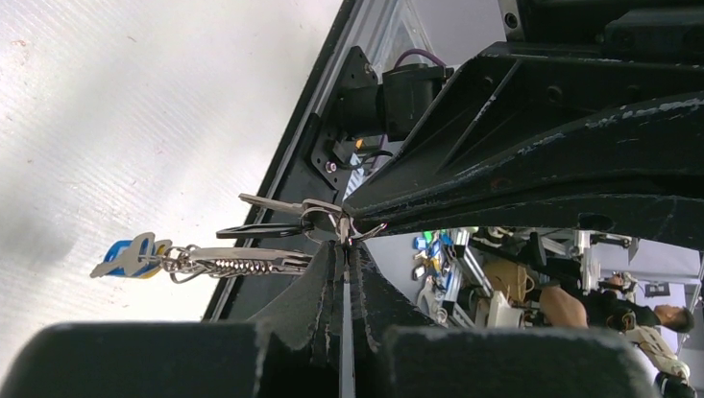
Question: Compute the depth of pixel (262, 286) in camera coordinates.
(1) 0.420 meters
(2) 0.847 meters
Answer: (1)

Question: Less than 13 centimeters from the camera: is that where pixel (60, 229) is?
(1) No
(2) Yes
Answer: (1)

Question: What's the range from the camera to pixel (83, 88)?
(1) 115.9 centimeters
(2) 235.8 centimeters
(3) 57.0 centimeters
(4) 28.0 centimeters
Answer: (4)

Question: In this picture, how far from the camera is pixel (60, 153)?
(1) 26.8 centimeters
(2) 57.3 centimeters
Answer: (1)

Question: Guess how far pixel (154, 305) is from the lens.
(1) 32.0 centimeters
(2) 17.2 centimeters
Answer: (1)

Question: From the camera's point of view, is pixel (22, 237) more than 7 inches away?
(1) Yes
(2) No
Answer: (1)

